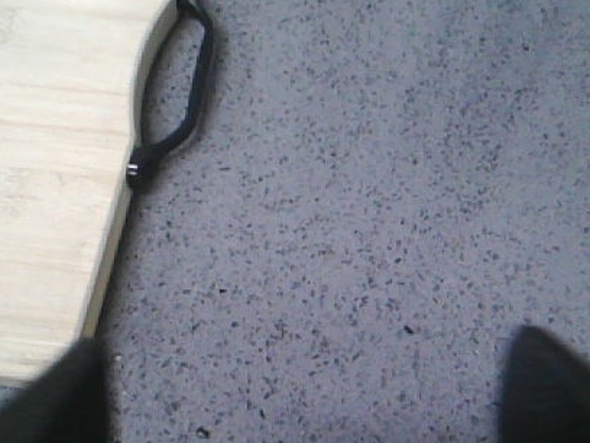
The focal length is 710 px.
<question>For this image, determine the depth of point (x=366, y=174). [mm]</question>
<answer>That's 299 millimeters.</answer>
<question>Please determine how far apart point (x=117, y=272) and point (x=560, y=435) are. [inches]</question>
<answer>Estimated: 8.3 inches.</answer>
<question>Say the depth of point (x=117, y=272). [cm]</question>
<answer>27.8 centimeters, roughly.</answer>
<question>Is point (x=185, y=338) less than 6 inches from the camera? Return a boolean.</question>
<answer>False</answer>
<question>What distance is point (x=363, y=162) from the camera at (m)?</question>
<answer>Maybe 0.301 meters.</answer>
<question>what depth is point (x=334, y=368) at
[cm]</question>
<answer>26.1 centimeters, roughly.</answer>
